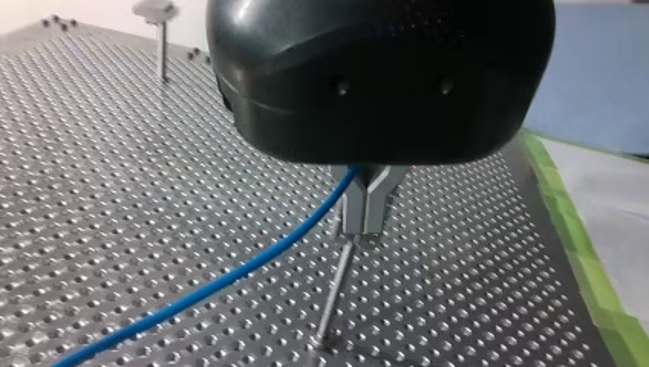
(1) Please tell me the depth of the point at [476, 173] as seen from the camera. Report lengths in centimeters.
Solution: 63.8cm.
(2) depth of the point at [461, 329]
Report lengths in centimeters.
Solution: 39.7cm.
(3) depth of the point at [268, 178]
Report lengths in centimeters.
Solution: 52.2cm.
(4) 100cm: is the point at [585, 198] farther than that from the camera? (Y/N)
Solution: N.
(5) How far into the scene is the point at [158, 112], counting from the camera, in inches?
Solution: 23.4in.
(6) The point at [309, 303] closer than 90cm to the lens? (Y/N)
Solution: Y.
